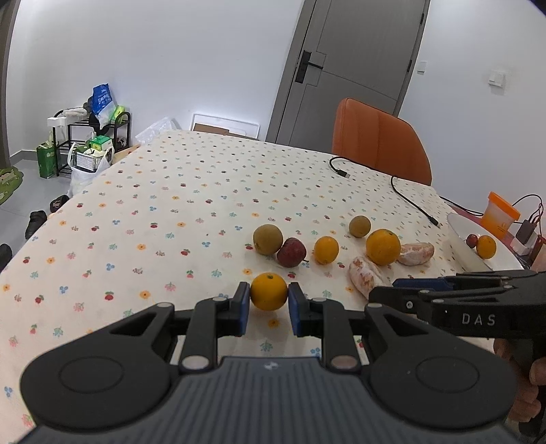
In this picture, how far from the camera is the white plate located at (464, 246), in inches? I'd estimate 10.8 in.
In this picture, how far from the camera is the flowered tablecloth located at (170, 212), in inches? I'd estimate 9.4 in.
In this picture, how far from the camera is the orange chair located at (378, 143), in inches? I'd estimate 28.8 in.
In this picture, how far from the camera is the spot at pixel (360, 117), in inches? I'd estimate 25.3 in.
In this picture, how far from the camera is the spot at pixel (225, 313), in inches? I'd estimate 4.0 in.
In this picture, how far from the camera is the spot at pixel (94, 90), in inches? I'd estimate 45.6 in.
